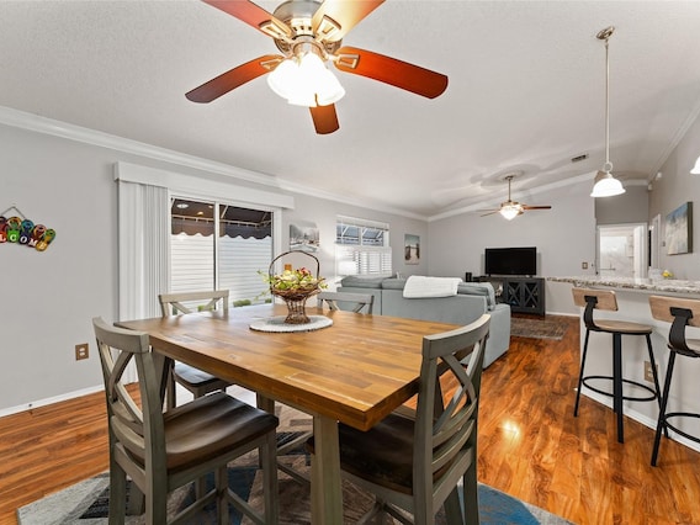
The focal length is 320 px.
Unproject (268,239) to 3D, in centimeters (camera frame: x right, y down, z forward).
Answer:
(-111, -31, 441)

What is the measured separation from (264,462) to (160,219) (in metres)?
2.75

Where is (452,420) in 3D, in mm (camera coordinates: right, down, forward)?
(319, 488, 990)

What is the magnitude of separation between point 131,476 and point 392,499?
0.85 metres

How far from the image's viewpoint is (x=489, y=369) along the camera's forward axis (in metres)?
3.40

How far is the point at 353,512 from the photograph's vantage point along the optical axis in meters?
1.49

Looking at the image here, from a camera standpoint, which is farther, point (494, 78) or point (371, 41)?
point (494, 78)

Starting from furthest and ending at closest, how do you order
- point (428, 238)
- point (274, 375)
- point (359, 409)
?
1. point (428, 238)
2. point (274, 375)
3. point (359, 409)

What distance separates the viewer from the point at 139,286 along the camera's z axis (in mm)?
3040

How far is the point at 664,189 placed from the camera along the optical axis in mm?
4808

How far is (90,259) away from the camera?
2808 millimetres

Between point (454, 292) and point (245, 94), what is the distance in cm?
272

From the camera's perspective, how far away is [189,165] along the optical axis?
350 centimetres

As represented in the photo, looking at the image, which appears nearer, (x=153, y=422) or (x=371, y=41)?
(x=153, y=422)

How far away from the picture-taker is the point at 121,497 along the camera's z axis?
4.02 ft

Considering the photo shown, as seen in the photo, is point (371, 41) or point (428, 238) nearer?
point (371, 41)

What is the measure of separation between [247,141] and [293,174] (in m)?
1.11

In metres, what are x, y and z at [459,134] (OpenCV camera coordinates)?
(1.21, -1.41, 3.55)

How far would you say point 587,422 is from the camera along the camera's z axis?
2.28 metres

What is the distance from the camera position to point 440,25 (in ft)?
6.25

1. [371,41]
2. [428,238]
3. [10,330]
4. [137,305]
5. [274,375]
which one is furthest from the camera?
[428,238]

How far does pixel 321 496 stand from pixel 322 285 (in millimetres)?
1024

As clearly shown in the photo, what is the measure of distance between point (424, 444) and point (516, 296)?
22.1 feet
